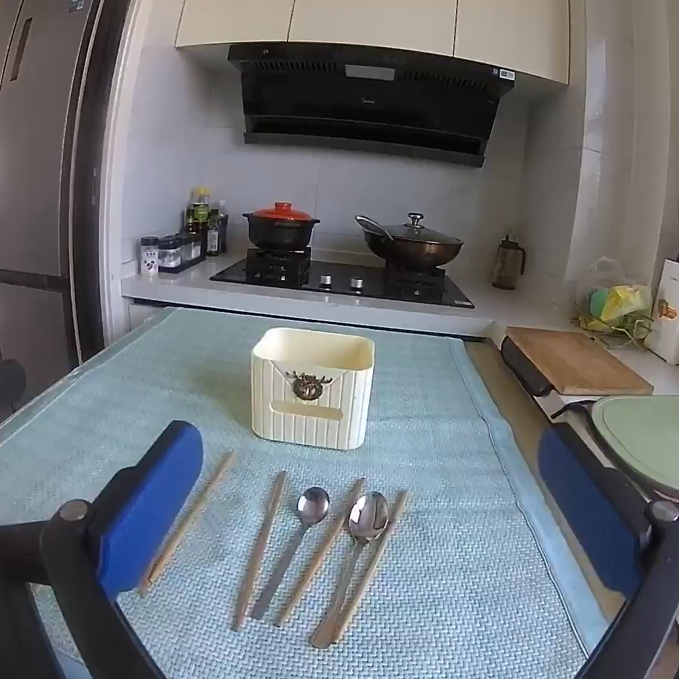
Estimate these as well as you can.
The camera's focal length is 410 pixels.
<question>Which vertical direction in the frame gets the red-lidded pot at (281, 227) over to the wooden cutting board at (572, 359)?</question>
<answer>down</answer>
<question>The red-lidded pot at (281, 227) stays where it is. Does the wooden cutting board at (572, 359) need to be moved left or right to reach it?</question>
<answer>left</answer>
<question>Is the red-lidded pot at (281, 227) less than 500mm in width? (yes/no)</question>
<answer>Yes</answer>
